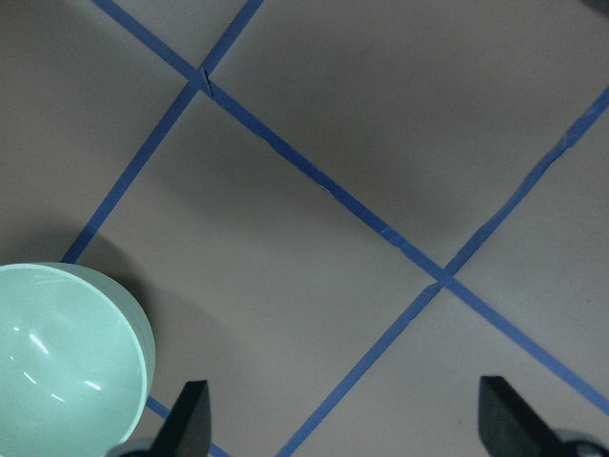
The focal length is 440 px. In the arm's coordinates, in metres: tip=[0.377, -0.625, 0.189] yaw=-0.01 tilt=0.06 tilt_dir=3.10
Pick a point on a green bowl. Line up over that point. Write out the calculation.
Green bowl: at (77, 342)
Where the gripper would land: (340, 278)
Gap right in the image: about -0.209 m
Gap up in the image: about -0.048 m
Image right, in the arm's axes = (cos(yaw), sin(yaw)) = (cos(-0.01), sin(-0.01)) = (1.000, -0.010)
Image up, in the arm's axes = (-sin(yaw), cos(yaw)) = (0.010, 1.000)
Move = gap right * image right + gap up * image up = -0.209 * (1.000, -0.010) + (-0.048) * (0.010, 1.000) = (-0.209, -0.046) m
New position = tip + move = (0.377, -0.625) + (-0.209, -0.046) = (0.168, -0.671) m
Distance to move = sqrt((-0.209)^2 + (-0.046)^2) = 0.214 m
Already lined up (within 0.02 m)? 0.214 >= 0.02, so no
